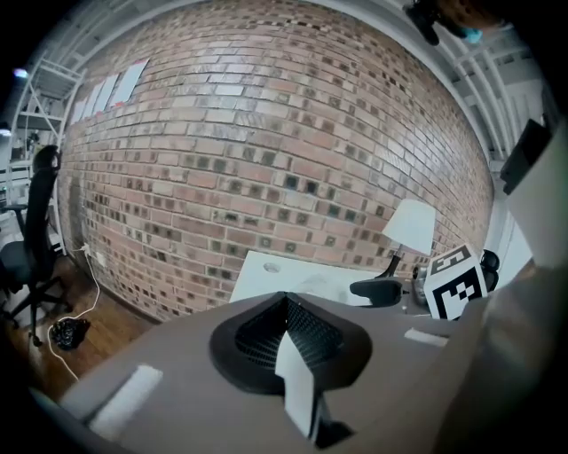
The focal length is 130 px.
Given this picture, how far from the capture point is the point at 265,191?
448mm

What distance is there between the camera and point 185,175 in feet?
1.337

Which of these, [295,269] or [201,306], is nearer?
[295,269]

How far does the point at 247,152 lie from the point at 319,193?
288mm

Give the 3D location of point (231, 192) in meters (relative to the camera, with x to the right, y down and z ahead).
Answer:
(-0.178, -0.120, 0.440)

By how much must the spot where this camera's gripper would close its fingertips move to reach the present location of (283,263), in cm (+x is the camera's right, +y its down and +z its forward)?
(-0.4, 7.6, 35.6)

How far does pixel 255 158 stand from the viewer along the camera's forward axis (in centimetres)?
41.8

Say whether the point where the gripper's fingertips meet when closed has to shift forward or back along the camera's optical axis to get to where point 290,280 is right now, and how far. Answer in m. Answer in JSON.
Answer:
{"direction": "forward", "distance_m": 0.270}

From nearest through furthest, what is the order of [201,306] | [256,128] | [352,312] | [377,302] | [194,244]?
[352,312] → [377,302] → [256,128] → [194,244] → [201,306]

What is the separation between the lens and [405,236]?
36.5cm

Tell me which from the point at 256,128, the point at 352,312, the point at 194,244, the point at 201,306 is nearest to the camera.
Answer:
the point at 352,312

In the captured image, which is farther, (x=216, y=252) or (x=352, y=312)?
(x=216, y=252)

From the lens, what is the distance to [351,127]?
0.406 meters

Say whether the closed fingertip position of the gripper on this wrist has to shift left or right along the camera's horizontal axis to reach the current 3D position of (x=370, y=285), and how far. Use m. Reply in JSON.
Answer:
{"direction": "right", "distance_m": 0.148}

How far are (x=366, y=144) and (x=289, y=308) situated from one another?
0.606 meters

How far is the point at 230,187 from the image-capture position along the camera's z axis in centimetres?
43.5

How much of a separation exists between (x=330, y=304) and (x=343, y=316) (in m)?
0.019

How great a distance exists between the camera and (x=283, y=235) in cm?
49.2

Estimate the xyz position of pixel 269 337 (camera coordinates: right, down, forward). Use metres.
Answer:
(-0.009, 0.073, 0.074)

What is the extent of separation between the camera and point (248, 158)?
415mm

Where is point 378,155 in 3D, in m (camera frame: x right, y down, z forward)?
(0.392, -0.294, 0.439)

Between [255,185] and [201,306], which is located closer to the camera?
[255,185]

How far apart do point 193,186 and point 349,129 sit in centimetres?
61.4

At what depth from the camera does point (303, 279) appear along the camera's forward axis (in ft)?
1.311

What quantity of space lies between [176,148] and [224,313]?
58.9 centimetres

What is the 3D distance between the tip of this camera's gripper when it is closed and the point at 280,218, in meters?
0.376
